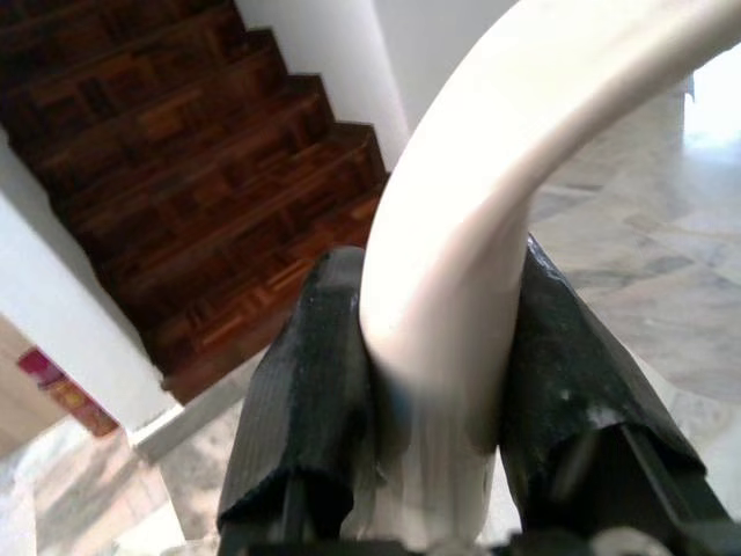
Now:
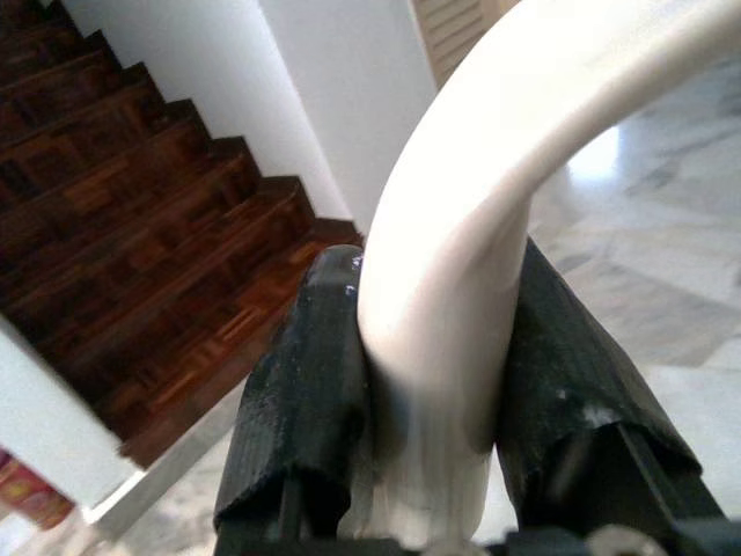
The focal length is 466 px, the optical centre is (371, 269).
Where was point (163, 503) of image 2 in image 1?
[199, 438]
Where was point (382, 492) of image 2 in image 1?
moved
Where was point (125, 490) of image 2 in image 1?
[164, 420]
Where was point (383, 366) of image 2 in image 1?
moved
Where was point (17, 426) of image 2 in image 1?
[71, 348]
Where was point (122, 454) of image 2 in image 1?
[163, 388]
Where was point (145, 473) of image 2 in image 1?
[183, 408]
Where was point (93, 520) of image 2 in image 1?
[133, 443]
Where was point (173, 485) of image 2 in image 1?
[209, 423]
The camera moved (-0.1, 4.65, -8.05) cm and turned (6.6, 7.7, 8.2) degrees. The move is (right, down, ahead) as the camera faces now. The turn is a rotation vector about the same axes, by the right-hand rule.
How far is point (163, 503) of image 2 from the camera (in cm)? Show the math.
Match in image 1: (199, 438)
Lens distortion: small
With the camera's turn undone = (199, 438) rotated by (-6.6, -7.7, -8.2) degrees = (145, 545)
Disparity in y = 545 - 503 = 42 px
Pixels from centre = 545 - 269 = 276 px
Depth = (focal length × move down - pixels from centre × move ahead) / disparity = (466 × 4.65 - 276 × (-8.05)) / 42 = (2166.9 - (-2221.8)) / 42 = 4388.7 / 42 = 104.5 cm
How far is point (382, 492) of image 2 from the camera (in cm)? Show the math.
Match in image 1: it moved, so can't triangulate
Depth by eye ≈ 7.6 cm
